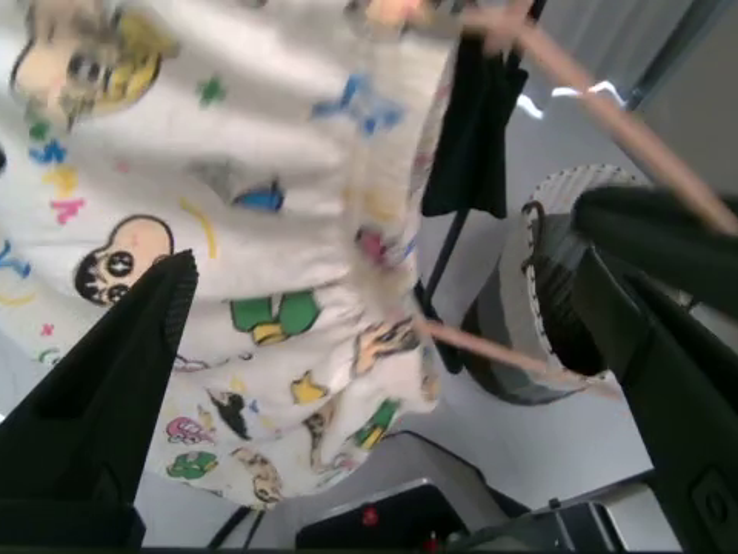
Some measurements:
Give me the range from the camera to point (543, 434).
[A] 2.38 m [B] 1.23 m
Answer:
B
Say how far point (543, 434) is from point (488, 287).
[A] 0.41 m [B] 0.70 m
Answer:
A
Tell which is farther away: point (488, 287) or point (646, 30).
[A] point (488, 287) [B] point (646, 30)
Answer:
B
How far does point (577, 445) lie from the point of view of this shot?
[A] 0.69 m [B] 1.23 m
Answer:
B
